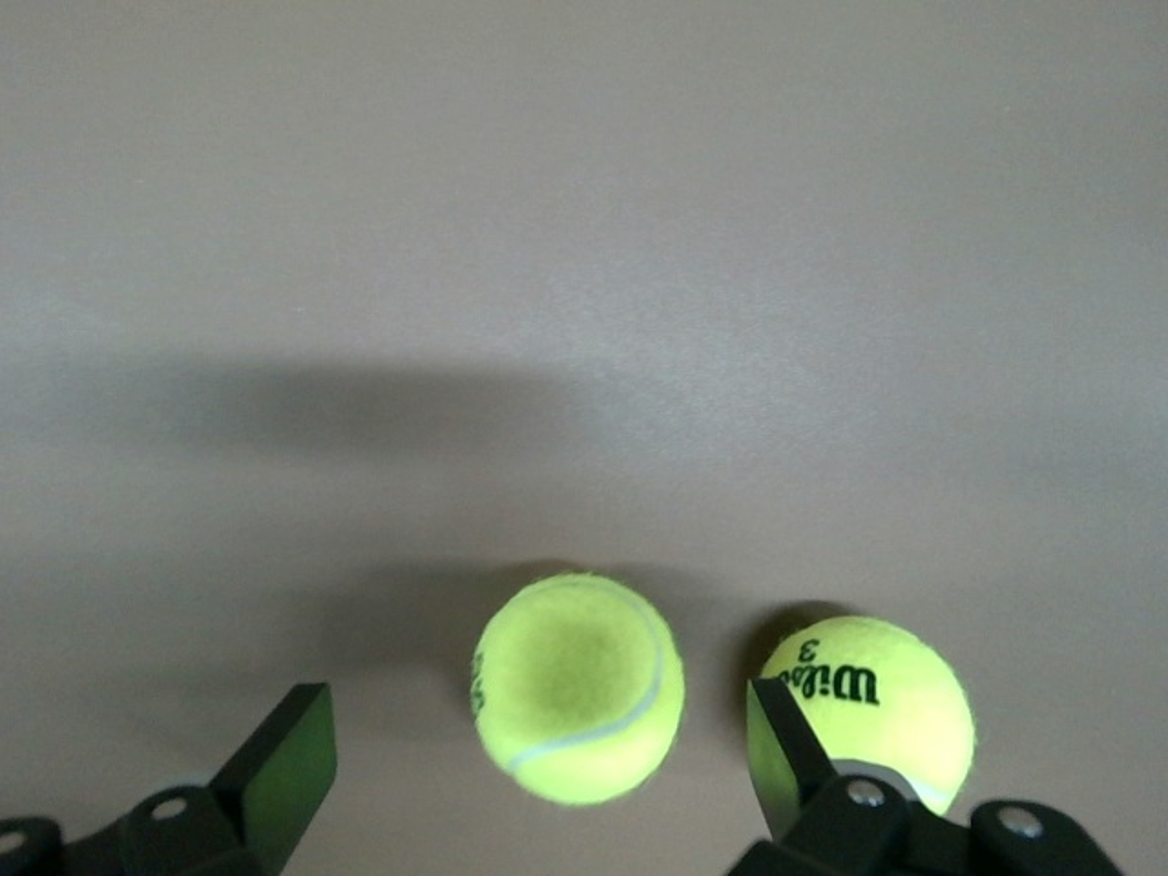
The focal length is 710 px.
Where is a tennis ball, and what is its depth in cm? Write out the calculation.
Location: (577, 688)
Edge pixels: (577, 573), (577, 803)
Apparent size = 803 − 573 = 230 px
True size ≈ 6.7 cm
Distance = focal length × true size ÷ apparent size = 710 × 6.7 ÷ 230 = 20.7 cm
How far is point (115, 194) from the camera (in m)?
0.235
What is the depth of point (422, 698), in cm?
25.5
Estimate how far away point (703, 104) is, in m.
0.251
